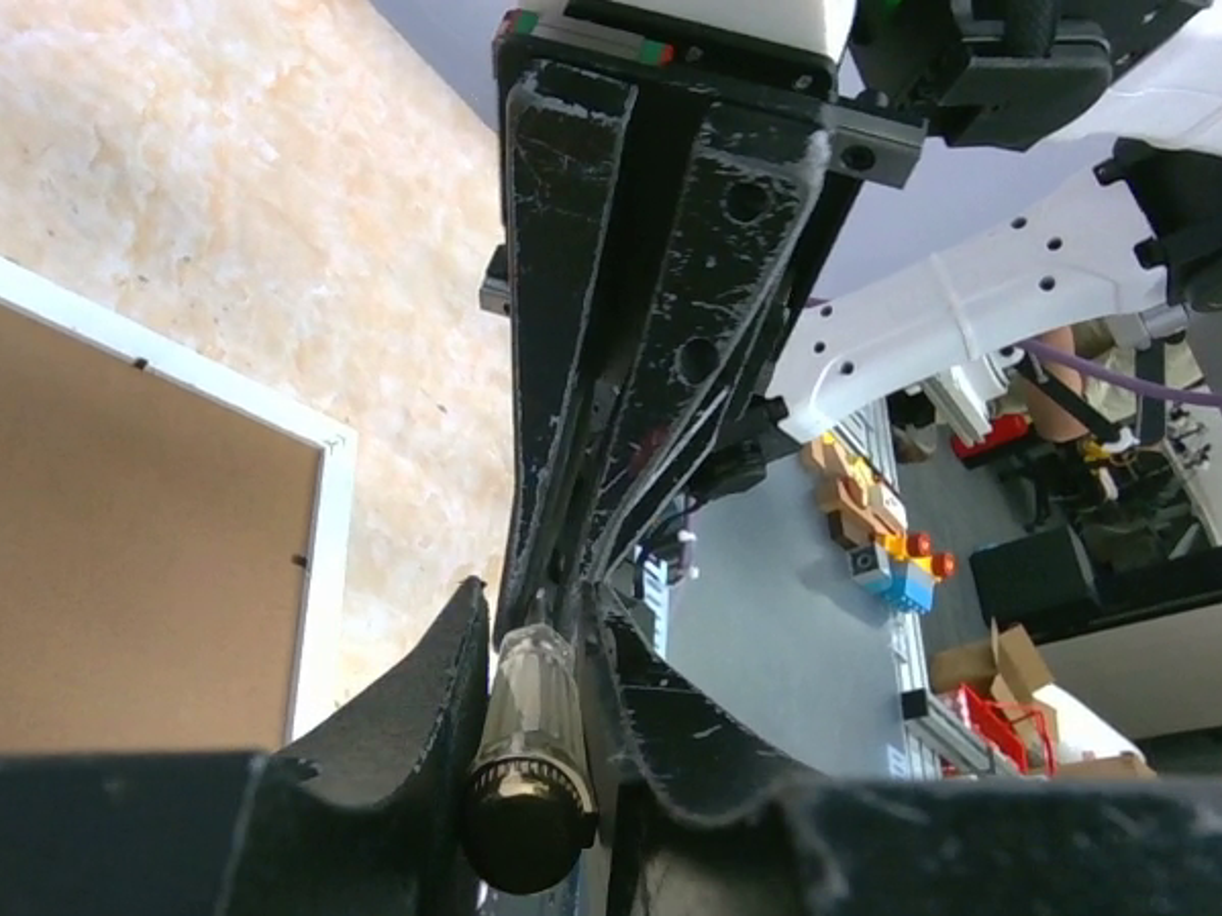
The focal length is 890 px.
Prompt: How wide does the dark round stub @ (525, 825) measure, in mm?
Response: It's about 13 mm across.

